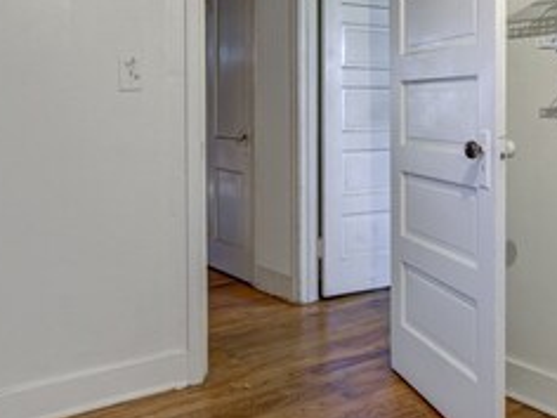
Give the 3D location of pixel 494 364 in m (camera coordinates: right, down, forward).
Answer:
(0.62, 0.43, 2.03)

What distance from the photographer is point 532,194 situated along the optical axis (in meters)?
2.36

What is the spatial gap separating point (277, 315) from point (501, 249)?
67.2 inches

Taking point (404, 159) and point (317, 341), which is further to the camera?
point (317, 341)

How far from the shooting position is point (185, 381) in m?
2.69

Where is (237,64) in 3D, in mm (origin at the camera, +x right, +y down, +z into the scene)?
(-239, -851, 3966)

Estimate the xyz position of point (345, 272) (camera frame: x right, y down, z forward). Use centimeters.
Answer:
(36, 32, 376)

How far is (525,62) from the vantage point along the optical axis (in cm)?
230

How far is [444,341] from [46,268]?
1337 millimetres

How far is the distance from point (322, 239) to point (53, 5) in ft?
6.29

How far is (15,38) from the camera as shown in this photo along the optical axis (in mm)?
2194

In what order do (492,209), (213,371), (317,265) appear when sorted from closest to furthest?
(492,209) → (213,371) → (317,265)

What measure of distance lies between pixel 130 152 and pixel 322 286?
1570mm

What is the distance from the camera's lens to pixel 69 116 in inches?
92.0

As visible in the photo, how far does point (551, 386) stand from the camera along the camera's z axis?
240 cm

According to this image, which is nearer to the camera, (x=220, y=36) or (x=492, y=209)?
(x=492, y=209)

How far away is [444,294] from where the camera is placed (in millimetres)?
2317

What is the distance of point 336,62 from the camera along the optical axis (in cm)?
355

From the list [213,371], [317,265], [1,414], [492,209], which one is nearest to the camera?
[492,209]

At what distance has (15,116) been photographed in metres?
2.24

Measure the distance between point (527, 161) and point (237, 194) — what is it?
82.2 inches

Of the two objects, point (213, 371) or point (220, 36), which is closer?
point (213, 371)

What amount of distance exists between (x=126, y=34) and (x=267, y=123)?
56.6 inches
